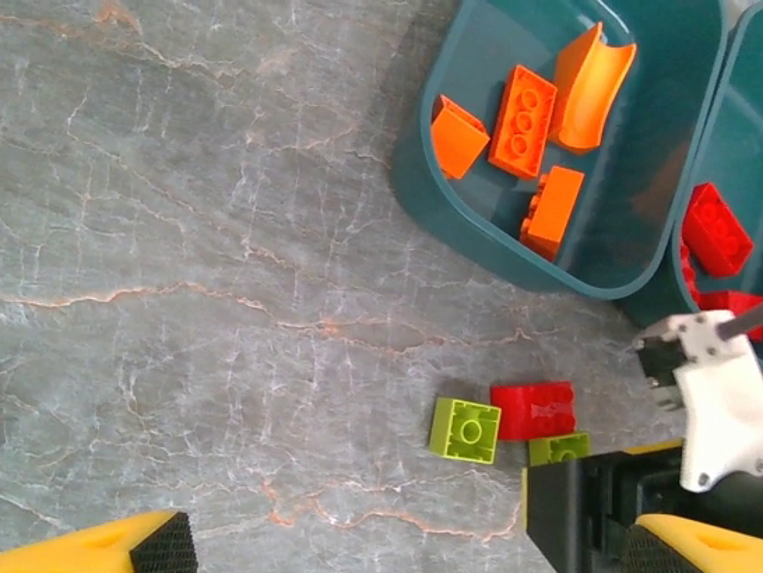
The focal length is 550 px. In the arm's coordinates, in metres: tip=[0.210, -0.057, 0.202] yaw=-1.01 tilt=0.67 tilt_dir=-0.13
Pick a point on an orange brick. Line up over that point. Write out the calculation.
Orange brick: at (527, 101)
Where the gripper would land: (233, 428)
Gap right in the picture ≈ 0.175 m
Gap up in the picture ≈ 0.194 m
Picture right, in the arm's axes = (cos(yaw), sin(yaw)) = (cos(-1.01), sin(-1.01)) = (0.532, -0.847)
Picture up, in the arm's axes = (-sin(yaw), cos(yaw)) = (0.847, 0.532)
Move = gap right * picture right + gap up * picture up = 0.175 * (0.532, -0.847) + 0.194 * (0.847, 0.532) = (0.257, -0.045) m
Goal = tip + move = (0.210, -0.057) + (0.257, -0.045) = (0.467, -0.102) m
Length of the move = sqrt(0.257^2 + (-0.045)^2) = 0.261 m
Lined up before the move (within 0.02 m)? 0.261 >= 0.02, so no
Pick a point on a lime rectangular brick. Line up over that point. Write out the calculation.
Lime rectangular brick: at (466, 426)
Where the gripper would land: (233, 428)
Gap right in the picture ≈ 0.124 m
Gap up in the picture ≈ -0.005 m
Picture right, in the arm's axes = (cos(yaw), sin(yaw)) = (cos(-1.01), sin(-1.01)) = (0.532, -0.847)
Picture up, in the arm's axes = (-sin(yaw), cos(yaw)) = (0.847, 0.532)
Move = gap right * picture right + gap up * picture up = 0.124 * (0.532, -0.847) + (-0.005) * (0.847, 0.532) = (0.062, -0.108) m
Goal = tip + move = (0.210, -0.057) + (0.062, -0.108) = (0.272, -0.165) m
Length of the move = sqrt(0.062^2 + (-0.108)^2) = 0.125 m
Lined up before the move (within 0.02 m)? 0.125 >= 0.02, so no
